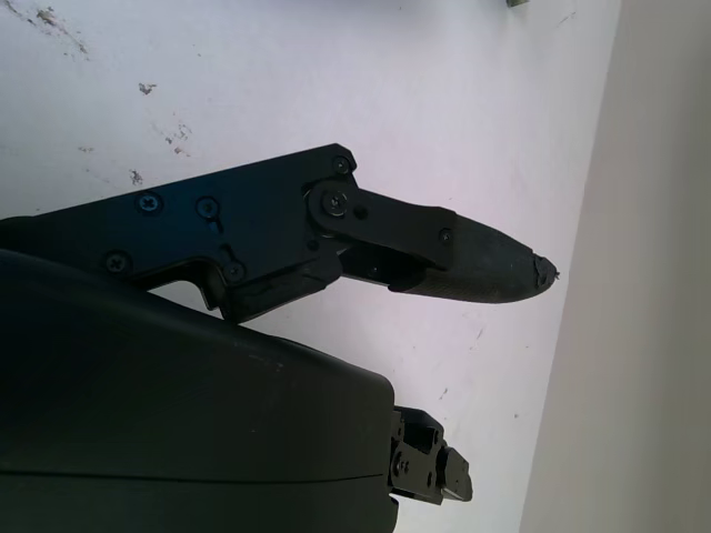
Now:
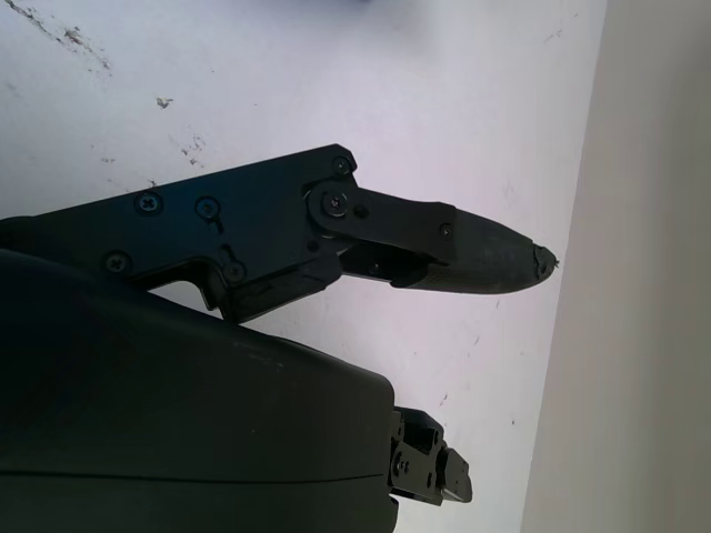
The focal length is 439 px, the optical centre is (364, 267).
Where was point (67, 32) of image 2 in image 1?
[39, 13]
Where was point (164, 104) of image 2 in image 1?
[147, 90]
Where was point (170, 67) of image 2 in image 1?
[153, 50]
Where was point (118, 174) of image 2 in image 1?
[97, 164]
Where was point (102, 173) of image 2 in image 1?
[80, 163]
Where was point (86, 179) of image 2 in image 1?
[62, 169]
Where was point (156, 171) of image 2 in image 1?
[137, 160]
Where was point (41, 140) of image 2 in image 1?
[13, 128]
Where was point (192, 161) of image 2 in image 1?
[177, 150]
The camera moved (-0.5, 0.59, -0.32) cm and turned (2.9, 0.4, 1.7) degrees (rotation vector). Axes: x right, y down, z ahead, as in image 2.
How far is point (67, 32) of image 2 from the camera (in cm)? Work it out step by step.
In image 1: (39, 13)
Lens distortion: small
Corrected for the turn = (39, 13) rotated by (-2.9, -0.4, -1.7) degrees = (36, 50)
Parallax in x = 36 - 67 = -31 px
Pixels from centre = 36 - 364 = -328 px
Depth = (focal length · move right - pixels from centre · move ahead) / parallax = (439 · (-0.5) - (-328) · (-0.32)) / (-31) = (-219.5 - 104.96) / (-31) = -324.46 / (-31) = 10.5 cm
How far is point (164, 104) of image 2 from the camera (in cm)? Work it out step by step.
In image 1: (147, 90)
Lens distortion: small
Corrected for the turn = (147, 90) rotated by (-2.9, -0.4, -1.7) degrees = (142, 121)
Parallax in x = 142 - 164 = -22 px
Pixels from centre = 142 - 364 = -222 px
Depth = (focal length · move right - pixels from centre · move ahead) / parallax = (439 · (-0.5) - (-222) · (-0.32)) / (-22) = (-219.5 - 71.04) / (-22) = -290.54 / (-22) = 13.2 cm
